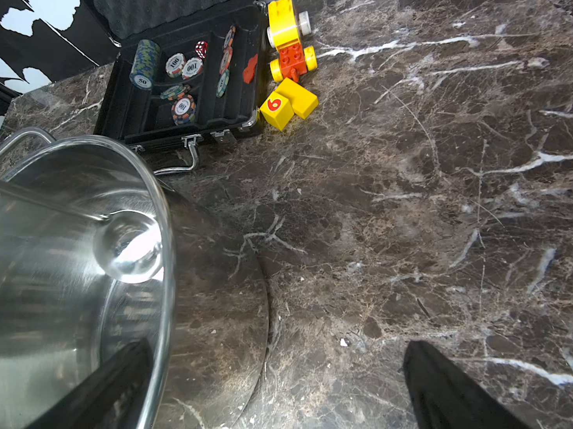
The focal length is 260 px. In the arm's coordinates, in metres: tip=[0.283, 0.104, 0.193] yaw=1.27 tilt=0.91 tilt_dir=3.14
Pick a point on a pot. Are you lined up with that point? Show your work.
Pot: at (19, 316)
Spot straight below the gripper: (342, 330)
Gap right in the picture: about -0.302 m
Gap up in the picture: about 0.009 m
Picture right, in the arm's axes = (cos(yaw), sin(yaw)) = (cos(1.27), sin(1.27)) = (0.296, 0.955)
Picture up, in the arm's axes = (-sin(yaw), cos(yaw)) = (-0.955, 0.296)
Move = gap right * picture right + gap up * picture up = -0.302 * (0.296, 0.955) + 0.009 * (-0.955, 0.296) = (-0.098, -0.286) m
Target = tip + move = (0.283, 0.104) + (-0.098, -0.286) = (0.185, -0.182) m
Distance to move = sqrt((-0.098)^2 + (-0.286)^2) = 0.302 m
Lined up (within 0.02 m)? 0.302 >= 0.02, so no
